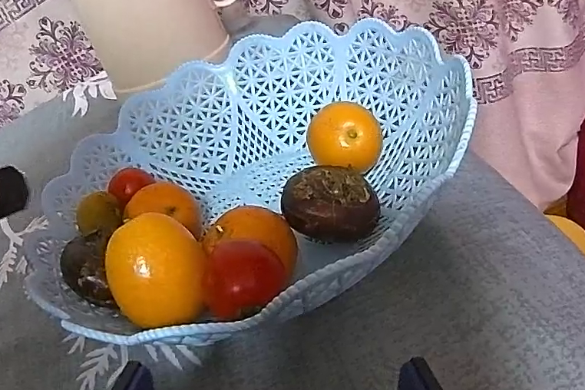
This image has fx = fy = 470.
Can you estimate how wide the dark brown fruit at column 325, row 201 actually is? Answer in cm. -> 4.0 centimetres
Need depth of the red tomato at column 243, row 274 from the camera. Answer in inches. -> 6.0 inches
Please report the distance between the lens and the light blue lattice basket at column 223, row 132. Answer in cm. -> 28.7 centimetres
